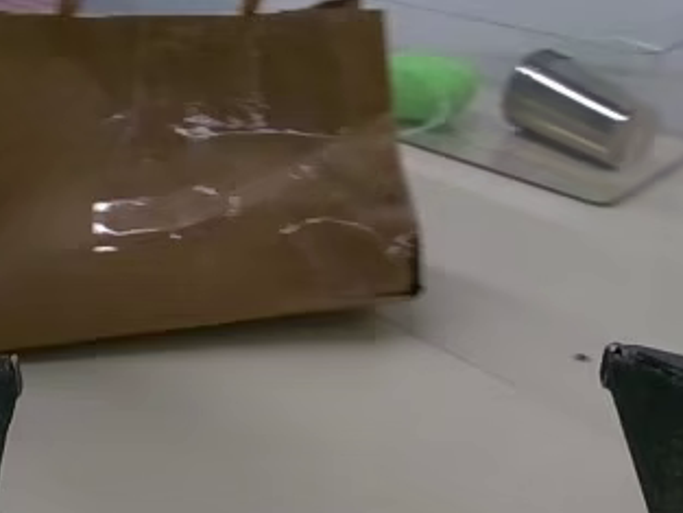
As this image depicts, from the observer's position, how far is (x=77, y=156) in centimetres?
34.8

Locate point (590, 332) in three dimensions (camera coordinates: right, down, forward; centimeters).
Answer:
(11.4, 3.6, 41.8)

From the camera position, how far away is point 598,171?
1.967 feet

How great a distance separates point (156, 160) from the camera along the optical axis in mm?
357

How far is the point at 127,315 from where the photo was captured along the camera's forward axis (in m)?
0.35

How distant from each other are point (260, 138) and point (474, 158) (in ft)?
0.86

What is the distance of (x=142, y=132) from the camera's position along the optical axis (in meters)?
0.36

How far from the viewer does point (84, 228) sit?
345 millimetres

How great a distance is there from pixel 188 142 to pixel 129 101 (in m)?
0.03

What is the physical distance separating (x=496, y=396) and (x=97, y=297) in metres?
0.17

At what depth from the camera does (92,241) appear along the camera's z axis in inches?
13.60

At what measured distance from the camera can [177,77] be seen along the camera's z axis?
36.3 cm

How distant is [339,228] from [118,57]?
0.12 metres

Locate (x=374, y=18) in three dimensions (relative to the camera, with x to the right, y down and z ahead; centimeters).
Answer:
(1.3, -10.3, 38.5)

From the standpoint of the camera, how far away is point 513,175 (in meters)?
0.58

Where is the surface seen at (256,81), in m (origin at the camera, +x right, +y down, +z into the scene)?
(-0.037, -0.075, 0.372)

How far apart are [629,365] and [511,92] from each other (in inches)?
21.80
